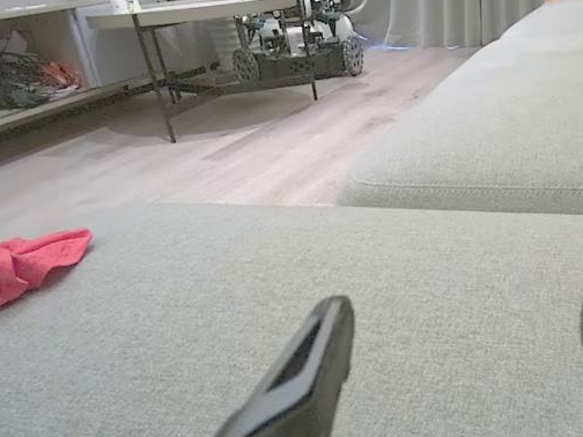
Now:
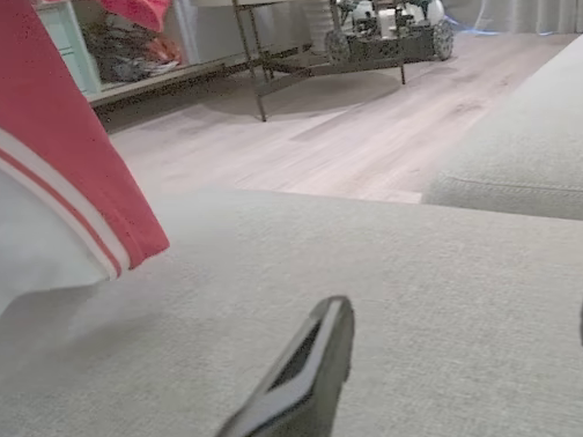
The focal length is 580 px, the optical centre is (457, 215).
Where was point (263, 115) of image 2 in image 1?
[172, 136]
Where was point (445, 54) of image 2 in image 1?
[356, 70]
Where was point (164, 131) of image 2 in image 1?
[67, 156]
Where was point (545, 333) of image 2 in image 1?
[437, 296]
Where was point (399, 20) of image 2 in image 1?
[308, 37]
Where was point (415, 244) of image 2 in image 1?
[328, 238]
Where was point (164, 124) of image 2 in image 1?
[66, 151]
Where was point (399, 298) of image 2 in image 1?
[315, 281]
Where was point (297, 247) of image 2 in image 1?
[221, 248]
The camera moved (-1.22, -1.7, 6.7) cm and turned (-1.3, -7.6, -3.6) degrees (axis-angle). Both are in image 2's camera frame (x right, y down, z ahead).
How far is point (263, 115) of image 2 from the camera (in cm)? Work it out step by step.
Match in image 1: (172, 136)
Lens distortion: small
With the camera's turn undone = (172, 136) rotated by (1.3, 7.6, 3.6) degrees = (267, 113)
Disparity in x = 267 − 263 = 4 px, too small to triangulate
Depth ≈ 212.8 cm
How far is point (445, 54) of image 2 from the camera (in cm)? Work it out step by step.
Match in image 1: (356, 70)
Lens distortion: small
With the camera's turn undone = (356, 70) rotated by (1.3, 7.6, 3.6) degrees = (443, 54)
Disparity in x = 443 − 445 = -2 px, too small to triangulate
Depth ≈ 292.2 cm
